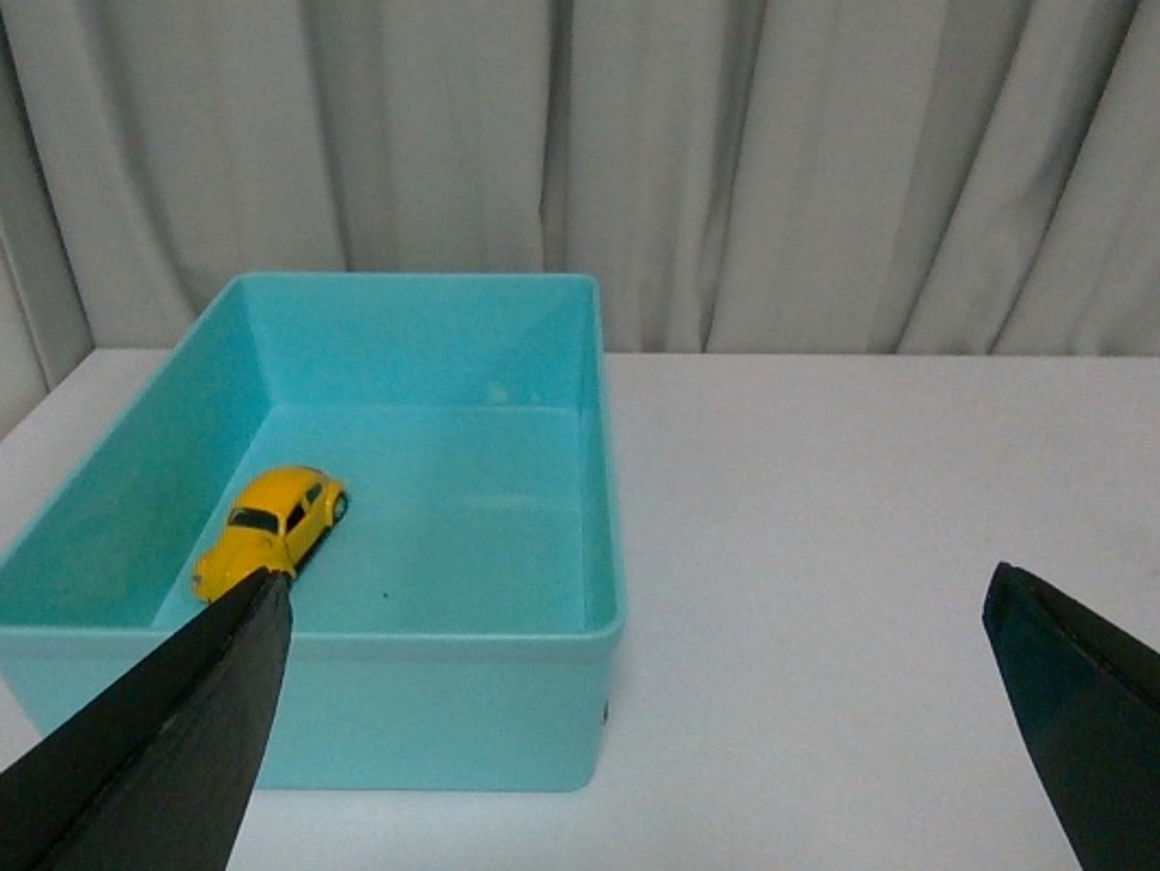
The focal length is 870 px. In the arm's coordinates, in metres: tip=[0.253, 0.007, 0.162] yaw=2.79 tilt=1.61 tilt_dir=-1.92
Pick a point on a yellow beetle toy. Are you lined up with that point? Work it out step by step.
Yellow beetle toy: at (272, 528)
Going straight down, the gripper lands: below the picture
Error right in the picture ≈ -0.141 m
Error up in the picture ≈ 0.272 m
Picture right, in the arm's axes = (cos(yaw), sin(yaw)) = (cos(2.79), sin(2.79)) = (-0.939, 0.344)
Picture up, in the arm's axes = (-sin(yaw), cos(yaw)) = (-0.344, -0.939)
Move = error right × picture right + error up × picture up = -0.141 × (-0.939, 0.344) + 0.272 × (-0.344, -0.939) = (0.039, -0.304) m
Goal = tip + move = (0.253, 0.007) + (0.039, -0.304) = (0.292, -0.297) m
Distance to move = √(0.039² + (-0.304)²) = 0.306 m
Lined up (within 0.02 m)? 0.306 ≥ 0.02, so no
